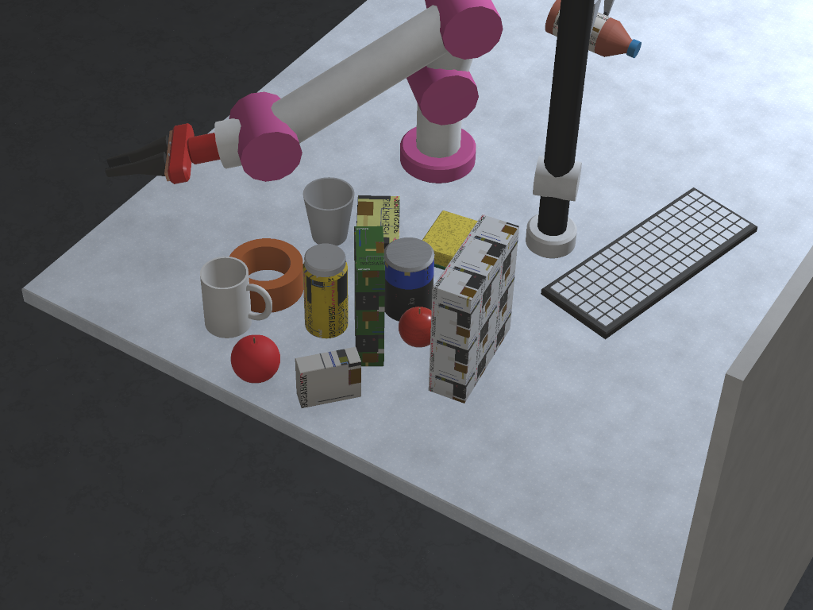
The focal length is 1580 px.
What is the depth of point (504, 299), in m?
2.24
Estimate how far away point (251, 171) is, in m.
2.40
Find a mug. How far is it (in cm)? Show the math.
Position in the image: (229, 297)
Opposite edges: (232, 258), (240, 334)
Apparent size = √((240 − 232)² + (334 − 258)²) = 76 px
True size ≈ 11.2 cm
Depth = focal length × true size ÷ apparent size = 1580 × 11.2 ÷ 76 = 232.8 cm
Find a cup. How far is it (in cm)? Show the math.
Position in the image: (329, 209)
Opposite edges: (306, 209), (350, 212)
Apparent size = √((350 − 306)² + (212 − 209)²) = 44 px
True size ≈ 6.8 cm
Depth = focal length × true size ÷ apparent size = 1580 × 6.8 ÷ 44 = 244.2 cm
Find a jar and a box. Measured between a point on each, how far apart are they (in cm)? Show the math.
Jar: pixel (325, 291), depth ≈ 223.6 cm
Box: pixel (472, 307), depth ≈ 210.2 cm
Difference across the image ≈ 20.3 cm
Depth difference = 223.6 − 210.2 = 13.4 cm
Straight-line distance = √(difference across the image² + depth difference²) = √(20.3² + 13.4²) = 24.3 cm
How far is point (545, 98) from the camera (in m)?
2.74
